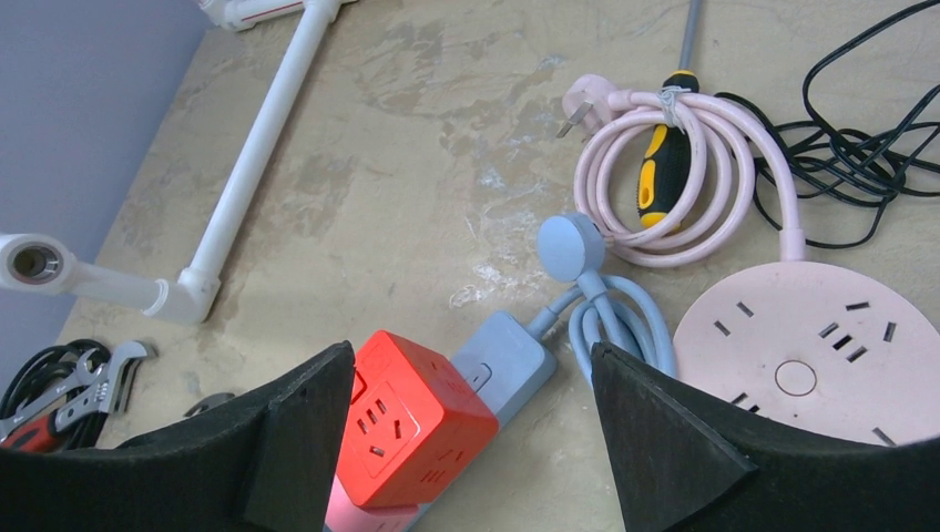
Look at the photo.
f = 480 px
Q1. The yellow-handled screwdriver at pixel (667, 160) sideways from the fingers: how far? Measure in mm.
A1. 103 to the right

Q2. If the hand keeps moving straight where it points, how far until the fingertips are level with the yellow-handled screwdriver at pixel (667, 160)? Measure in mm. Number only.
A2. 137

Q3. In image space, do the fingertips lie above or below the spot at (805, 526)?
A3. above

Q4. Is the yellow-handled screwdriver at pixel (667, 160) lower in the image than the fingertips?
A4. no

